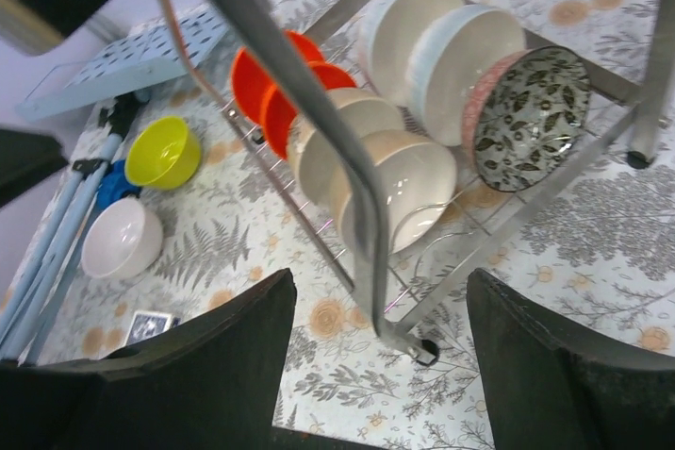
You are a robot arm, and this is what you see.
Prompt: What's the sideways correction so the jaws line up with the white bowl at [476, 34]? No need to be exact.
Response: 76 millimetres to the right, approximately.

Prompt: How far should I advance the hand so its fingertips are level with the white bowl at [476, 34]? No need to be exact.
Response: Estimated 243 millimetres.

Prompt: Should the jaws be shifted right to match up with the orange bowl at [252, 82]?
Response: No.

Prompt: Would the hand remain short of the orange bowl at [252, 82] following a 200 millimetres forward move along its axis?
Response: Yes.

